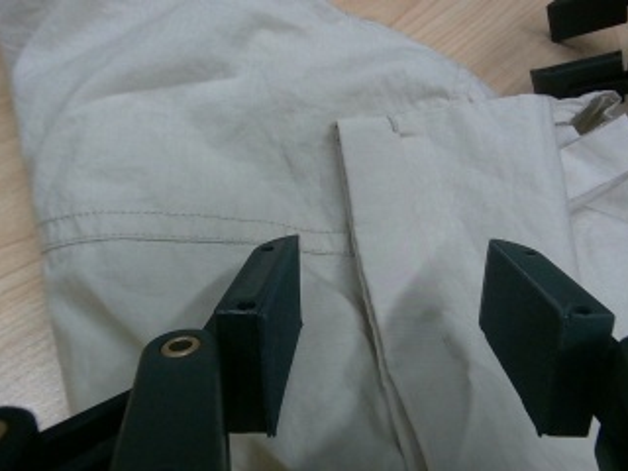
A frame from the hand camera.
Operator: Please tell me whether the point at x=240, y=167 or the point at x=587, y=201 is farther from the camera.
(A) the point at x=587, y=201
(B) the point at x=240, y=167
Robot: A
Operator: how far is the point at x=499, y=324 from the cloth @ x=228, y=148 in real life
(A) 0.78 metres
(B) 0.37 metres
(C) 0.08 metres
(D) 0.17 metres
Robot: C
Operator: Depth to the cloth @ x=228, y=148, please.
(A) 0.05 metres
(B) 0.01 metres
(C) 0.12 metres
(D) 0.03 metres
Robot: C
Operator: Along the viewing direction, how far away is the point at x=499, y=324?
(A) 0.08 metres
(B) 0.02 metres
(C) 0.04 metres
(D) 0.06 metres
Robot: A
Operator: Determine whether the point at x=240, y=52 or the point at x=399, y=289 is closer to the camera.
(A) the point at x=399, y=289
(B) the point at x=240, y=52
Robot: A
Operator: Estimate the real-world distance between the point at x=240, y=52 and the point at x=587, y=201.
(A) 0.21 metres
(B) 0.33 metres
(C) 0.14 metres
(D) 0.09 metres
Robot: C
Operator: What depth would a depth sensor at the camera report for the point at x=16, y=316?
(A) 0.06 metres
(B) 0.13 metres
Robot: B
